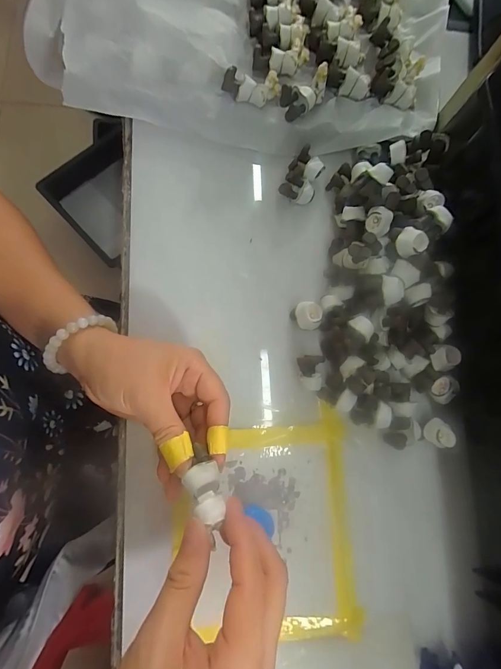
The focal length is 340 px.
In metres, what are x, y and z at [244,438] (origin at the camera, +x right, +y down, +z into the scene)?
(-0.004, 0.083, 0.273)

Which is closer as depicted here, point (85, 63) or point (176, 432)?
point (176, 432)

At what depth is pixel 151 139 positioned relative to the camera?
312 millimetres

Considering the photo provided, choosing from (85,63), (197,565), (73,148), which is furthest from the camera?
(73,148)

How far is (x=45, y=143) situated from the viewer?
4.931 ft

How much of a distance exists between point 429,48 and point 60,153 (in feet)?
5.427

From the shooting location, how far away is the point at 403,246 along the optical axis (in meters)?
0.264

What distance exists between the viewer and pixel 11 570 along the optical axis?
0.755 feet

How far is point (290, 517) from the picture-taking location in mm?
267

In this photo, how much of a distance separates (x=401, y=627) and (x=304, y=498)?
0.122 m

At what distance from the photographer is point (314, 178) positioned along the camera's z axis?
0.996 feet

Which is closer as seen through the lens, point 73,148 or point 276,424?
point 276,424

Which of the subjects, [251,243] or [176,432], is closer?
[176,432]

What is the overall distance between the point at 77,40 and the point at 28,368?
29.2 cm

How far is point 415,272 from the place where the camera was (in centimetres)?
25.9

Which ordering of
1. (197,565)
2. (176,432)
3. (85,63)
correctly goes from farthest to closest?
(85,63) → (176,432) → (197,565)

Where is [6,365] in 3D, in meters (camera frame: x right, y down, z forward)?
(-0.173, 0.022, 0.241)

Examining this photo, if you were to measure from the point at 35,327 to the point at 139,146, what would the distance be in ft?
0.617

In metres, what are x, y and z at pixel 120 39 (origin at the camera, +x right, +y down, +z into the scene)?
(-0.117, -0.266, 0.302)

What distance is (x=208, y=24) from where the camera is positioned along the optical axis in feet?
0.975

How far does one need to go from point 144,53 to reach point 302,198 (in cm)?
18.8

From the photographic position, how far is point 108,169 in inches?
40.49

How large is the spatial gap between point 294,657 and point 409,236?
0.329 meters
